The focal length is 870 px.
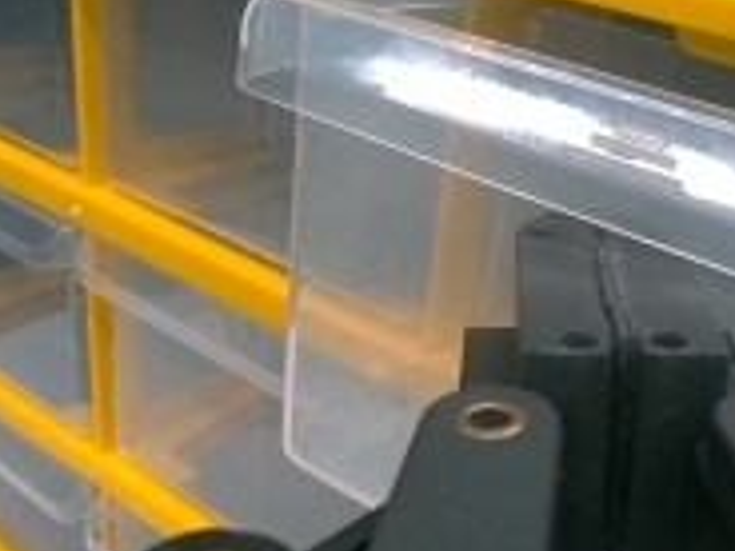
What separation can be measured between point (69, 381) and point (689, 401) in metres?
0.26

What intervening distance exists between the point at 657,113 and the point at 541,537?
0.151 feet

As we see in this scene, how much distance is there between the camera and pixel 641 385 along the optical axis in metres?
0.08

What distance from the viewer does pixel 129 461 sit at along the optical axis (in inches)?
11.82

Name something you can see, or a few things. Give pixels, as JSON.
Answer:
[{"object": "clear drawer", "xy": [713, 245]}]

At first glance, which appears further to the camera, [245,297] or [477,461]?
[245,297]

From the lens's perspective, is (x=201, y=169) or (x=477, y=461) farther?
(x=201, y=169)

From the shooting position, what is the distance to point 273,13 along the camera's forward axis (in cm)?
11.4

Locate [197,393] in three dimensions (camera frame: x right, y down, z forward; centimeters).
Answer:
(-4.8, 3.4, 26.4)

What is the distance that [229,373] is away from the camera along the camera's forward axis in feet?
0.81

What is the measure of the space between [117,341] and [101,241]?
34 mm

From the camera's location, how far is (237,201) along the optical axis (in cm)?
22.9

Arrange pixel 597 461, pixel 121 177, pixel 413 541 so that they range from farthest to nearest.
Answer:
pixel 121 177, pixel 597 461, pixel 413 541

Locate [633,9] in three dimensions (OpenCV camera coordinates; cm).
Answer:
(4.3, -4.3, 13.4)

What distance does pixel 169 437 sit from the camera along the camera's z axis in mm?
281

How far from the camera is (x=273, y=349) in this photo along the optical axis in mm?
228

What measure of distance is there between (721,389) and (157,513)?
9.47 inches

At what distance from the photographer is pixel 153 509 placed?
0.952 feet
